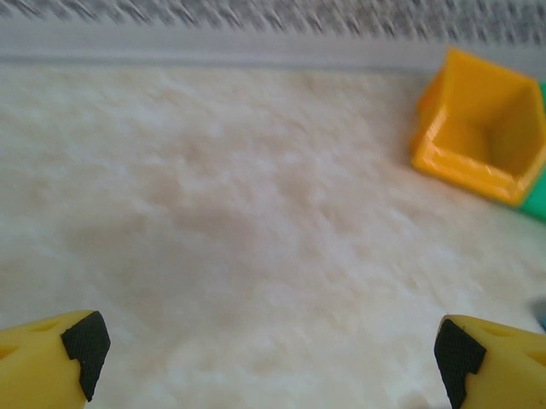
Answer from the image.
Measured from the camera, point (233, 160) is 359 millimetres away.
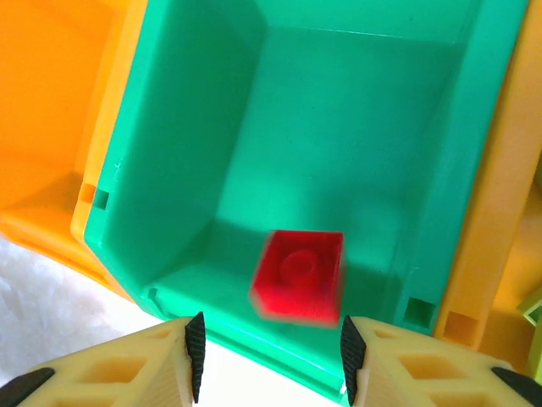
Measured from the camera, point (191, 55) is 140 millimetres away.
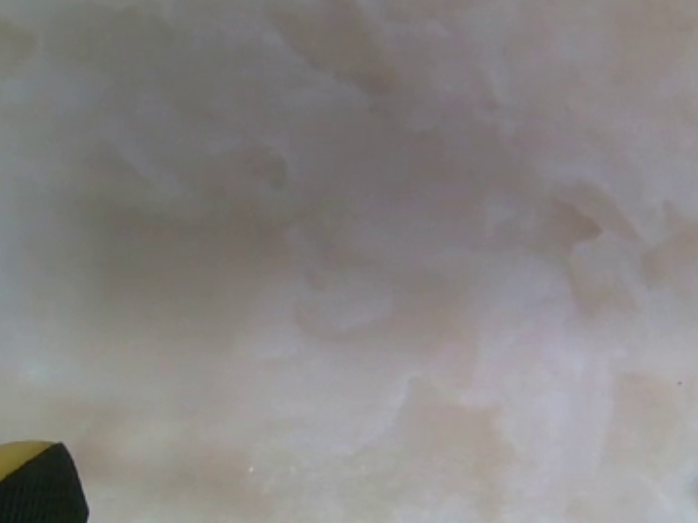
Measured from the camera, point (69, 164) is 148 millimetres away.
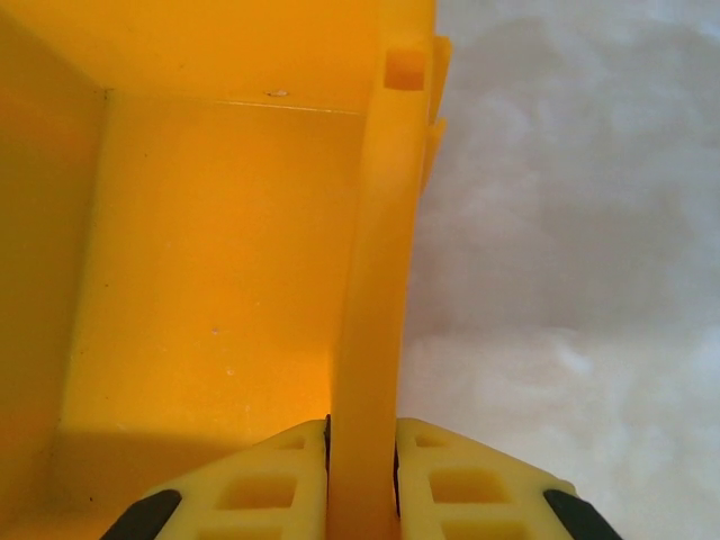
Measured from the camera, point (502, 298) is 150 millimetres away.
